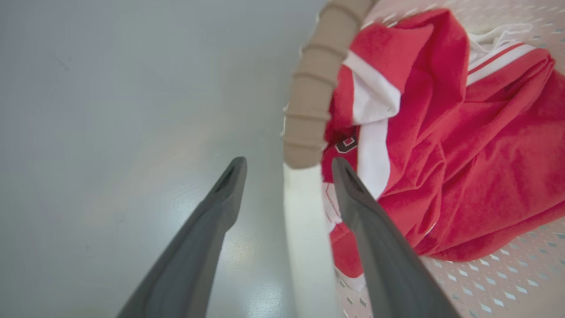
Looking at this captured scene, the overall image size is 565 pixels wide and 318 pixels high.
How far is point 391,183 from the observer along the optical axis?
0.369 feet

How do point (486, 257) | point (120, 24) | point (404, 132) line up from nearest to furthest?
point (404, 132) → point (120, 24) → point (486, 257)

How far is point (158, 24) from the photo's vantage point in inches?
6.05

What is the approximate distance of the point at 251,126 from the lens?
0.182 m

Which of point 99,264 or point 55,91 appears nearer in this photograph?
point 55,91

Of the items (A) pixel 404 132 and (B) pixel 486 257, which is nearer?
(A) pixel 404 132

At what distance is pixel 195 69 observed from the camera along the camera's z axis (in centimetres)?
16.5

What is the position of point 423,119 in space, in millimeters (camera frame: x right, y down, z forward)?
(79, -18, 119)

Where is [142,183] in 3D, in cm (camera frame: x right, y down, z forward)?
(-11.3, 2.6, 17.5)

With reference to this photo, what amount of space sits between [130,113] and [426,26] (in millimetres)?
196

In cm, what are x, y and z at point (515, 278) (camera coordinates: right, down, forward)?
(18.5, 10.0, 15.6)

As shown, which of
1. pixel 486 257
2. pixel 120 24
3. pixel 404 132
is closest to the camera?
pixel 404 132

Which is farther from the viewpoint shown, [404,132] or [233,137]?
[233,137]

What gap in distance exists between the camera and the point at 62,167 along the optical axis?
0.160 m

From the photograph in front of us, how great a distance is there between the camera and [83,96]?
154 millimetres

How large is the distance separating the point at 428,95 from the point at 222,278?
0.751 ft

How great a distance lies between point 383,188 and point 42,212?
0.824 ft

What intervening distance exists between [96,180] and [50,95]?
7.0cm

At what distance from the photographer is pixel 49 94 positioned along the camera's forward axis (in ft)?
0.489

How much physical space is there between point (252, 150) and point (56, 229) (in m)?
0.174

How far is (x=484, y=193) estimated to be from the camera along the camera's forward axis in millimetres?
159

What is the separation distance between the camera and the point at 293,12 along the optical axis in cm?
16.9

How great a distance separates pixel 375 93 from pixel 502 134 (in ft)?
0.467
